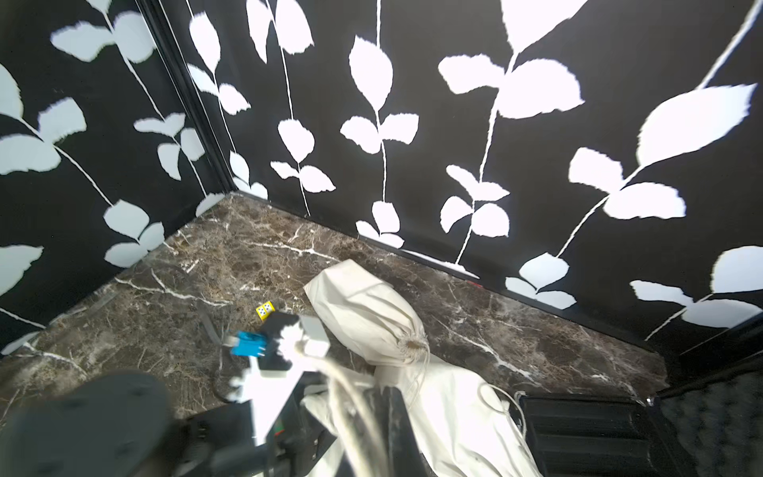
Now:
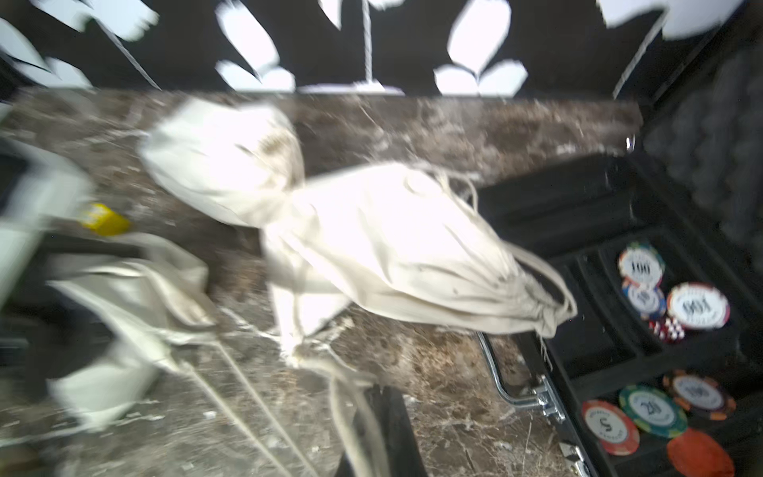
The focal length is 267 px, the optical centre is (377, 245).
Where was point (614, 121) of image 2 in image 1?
[642, 366]
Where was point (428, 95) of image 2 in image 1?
[499, 292]
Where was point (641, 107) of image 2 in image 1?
[665, 361]
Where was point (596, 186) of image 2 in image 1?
[621, 423]
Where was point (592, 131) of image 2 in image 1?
[623, 368]
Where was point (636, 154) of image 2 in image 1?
[654, 412]
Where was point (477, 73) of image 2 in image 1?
[538, 288]
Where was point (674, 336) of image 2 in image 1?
out of view
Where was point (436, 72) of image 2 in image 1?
[508, 278]
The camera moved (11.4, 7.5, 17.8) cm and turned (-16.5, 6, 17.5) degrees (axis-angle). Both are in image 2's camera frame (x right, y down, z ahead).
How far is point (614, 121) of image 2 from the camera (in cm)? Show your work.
In image 1: (642, 366)
Lens distortion: small, but non-square pixels can throw off triangulation
Depth by eye ≈ 38.8 cm
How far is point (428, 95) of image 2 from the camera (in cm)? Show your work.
In image 1: (499, 292)
Lens distortion: small, but non-square pixels can throw off triangulation
Depth by eye ≈ 44.5 cm
